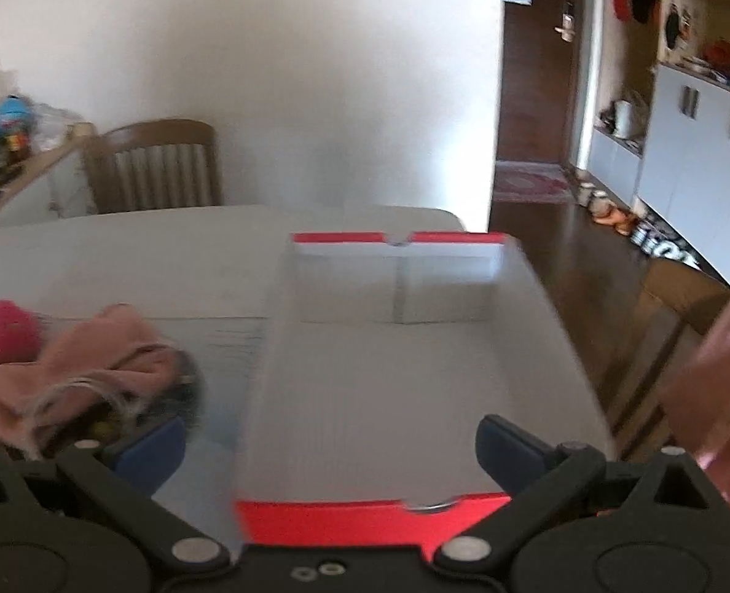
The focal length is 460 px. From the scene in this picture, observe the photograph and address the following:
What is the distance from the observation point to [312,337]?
1.506ft

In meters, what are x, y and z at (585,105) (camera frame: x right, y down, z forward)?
(1.485, -1.276, 2.614)

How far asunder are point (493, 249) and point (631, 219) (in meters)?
2.376

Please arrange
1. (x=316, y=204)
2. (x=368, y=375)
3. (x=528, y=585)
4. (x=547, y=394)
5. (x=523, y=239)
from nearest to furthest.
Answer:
(x=528, y=585)
(x=547, y=394)
(x=368, y=375)
(x=316, y=204)
(x=523, y=239)

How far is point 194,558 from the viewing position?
5.0cm

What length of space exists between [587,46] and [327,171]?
2262mm

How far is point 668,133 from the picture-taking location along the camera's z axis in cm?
188.2

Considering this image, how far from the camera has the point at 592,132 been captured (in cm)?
269.4

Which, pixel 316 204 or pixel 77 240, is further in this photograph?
pixel 316 204

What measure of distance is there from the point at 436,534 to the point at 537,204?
8.617 ft

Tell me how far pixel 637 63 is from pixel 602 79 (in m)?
0.283

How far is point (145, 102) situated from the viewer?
47.74 inches

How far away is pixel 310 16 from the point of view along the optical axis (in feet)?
3.625

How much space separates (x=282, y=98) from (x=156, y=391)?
1101 millimetres

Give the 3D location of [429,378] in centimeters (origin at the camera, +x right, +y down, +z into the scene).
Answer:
(6.0, 7.5, 41.6)

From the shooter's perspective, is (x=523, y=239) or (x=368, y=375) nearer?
(x=368, y=375)

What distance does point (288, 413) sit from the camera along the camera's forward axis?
0.378m

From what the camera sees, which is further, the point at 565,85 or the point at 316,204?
the point at 565,85

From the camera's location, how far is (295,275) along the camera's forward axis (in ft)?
1.401

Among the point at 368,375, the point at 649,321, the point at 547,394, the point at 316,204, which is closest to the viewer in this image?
the point at 547,394

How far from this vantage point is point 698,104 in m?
1.593

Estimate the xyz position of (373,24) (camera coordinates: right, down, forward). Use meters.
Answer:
(0.034, -0.763, 1.125)

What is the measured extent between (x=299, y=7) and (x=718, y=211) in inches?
74.69
